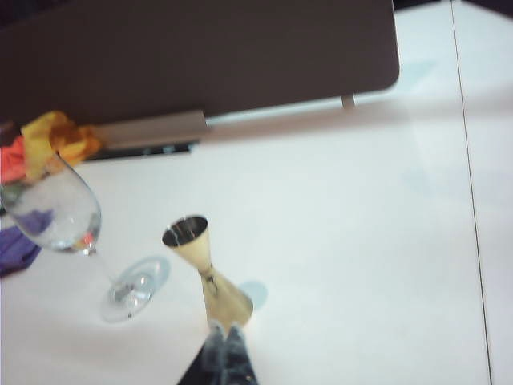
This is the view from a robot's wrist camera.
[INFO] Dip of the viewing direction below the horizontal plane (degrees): 32
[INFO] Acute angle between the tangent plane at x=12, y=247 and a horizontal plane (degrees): 6
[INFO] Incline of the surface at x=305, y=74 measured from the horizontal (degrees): 88
